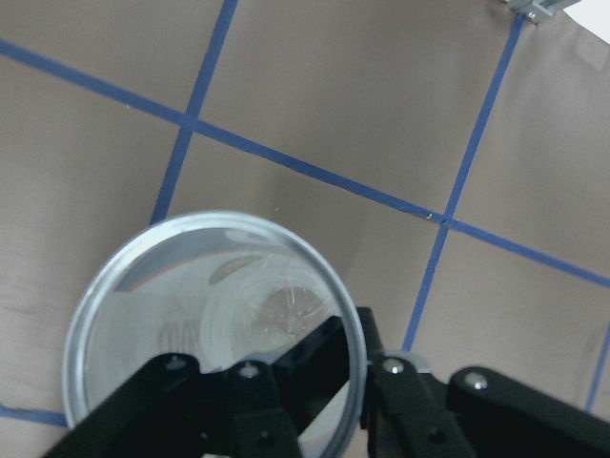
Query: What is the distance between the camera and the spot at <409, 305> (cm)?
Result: 39.2 cm, roughly.
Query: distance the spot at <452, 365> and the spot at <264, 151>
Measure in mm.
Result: 252 mm or so.
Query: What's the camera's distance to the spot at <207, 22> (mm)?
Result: I'd estimate 369 mm.
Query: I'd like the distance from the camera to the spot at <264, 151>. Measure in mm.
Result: That's 373 mm.
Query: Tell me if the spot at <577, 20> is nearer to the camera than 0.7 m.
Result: yes
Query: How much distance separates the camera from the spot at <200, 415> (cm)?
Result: It's 11.2 cm away.
